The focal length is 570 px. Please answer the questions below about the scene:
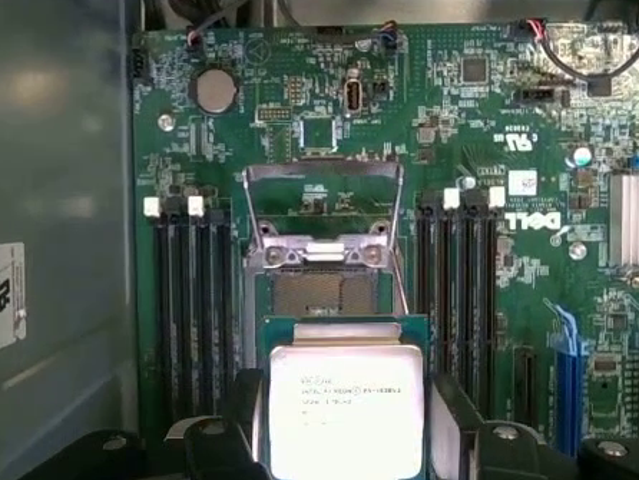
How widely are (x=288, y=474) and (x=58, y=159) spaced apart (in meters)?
0.133

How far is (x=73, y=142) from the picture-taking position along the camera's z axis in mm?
207

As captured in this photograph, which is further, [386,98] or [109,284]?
[386,98]

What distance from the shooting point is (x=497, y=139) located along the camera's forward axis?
0.266 m

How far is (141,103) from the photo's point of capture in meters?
0.265

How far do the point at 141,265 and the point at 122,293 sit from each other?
0.66 inches

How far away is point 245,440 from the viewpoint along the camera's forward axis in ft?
0.342

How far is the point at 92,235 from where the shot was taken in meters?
0.226

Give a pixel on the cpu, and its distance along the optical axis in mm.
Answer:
[344,414], 139 mm

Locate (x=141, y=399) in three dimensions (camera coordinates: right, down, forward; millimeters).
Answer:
(-88, 78, 275)

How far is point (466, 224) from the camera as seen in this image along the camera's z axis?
26.4 centimetres

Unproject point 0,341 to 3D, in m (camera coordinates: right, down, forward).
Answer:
(-0.091, 0.029, 0.157)

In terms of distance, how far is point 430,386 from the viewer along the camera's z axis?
0.470 feet

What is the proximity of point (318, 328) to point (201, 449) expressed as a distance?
5.8 centimetres

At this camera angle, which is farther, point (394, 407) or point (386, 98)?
point (386, 98)

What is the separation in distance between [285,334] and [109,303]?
124 millimetres

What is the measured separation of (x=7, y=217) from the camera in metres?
0.161

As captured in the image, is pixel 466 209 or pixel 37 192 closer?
pixel 37 192
